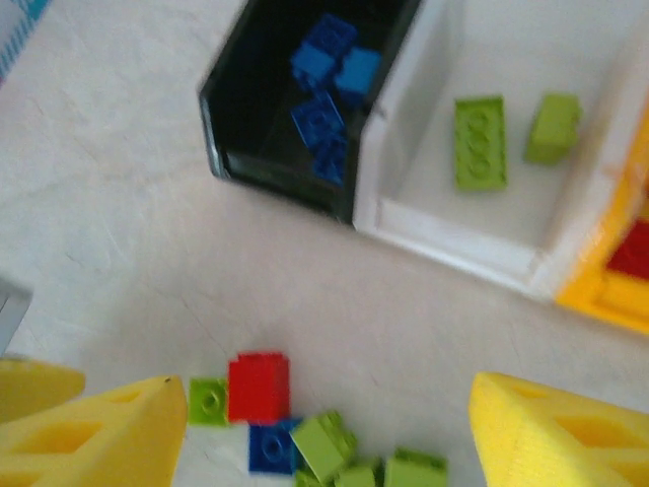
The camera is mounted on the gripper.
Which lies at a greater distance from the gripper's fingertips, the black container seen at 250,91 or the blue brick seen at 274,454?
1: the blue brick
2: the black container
2
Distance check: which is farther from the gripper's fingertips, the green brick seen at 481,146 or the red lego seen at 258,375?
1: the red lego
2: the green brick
2
